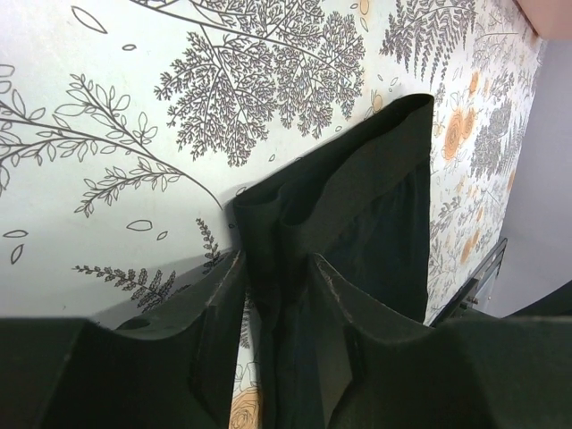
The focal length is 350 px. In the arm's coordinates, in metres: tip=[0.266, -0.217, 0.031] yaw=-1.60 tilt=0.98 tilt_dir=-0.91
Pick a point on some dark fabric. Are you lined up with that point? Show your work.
Dark fabric: at (350, 203)
Where the gripper would land, going straight down: (275, 260)
Offset right in the image ≈ 0.054 m
Offset up in the image ≈ 0.015 m
Image right, in the arm's axes = (cos(yaw), sin(yaw)) = (cos(-1.60), sin(-1.60)) = (-0.029, -1.000)
Image up, in the arm's axes = (-sin(yaw), cos(yaw)) = (1.000, -0.029)
Move = offset right × image right + offset up × image up = 0.054 × (-0.029, -1.000) + 0.015 × (1.000, -0.029) = (0.013, -0.054) m
Target = tip + move = (0.266, -0.217) + (0.013, -0.054) = (0.279, -0.271) m
Length of the move = √(0.013² + (-0.054)²) = 0.056 m
Lined up (within 0.02 m)? 0.056 ≥ 0.02, so no
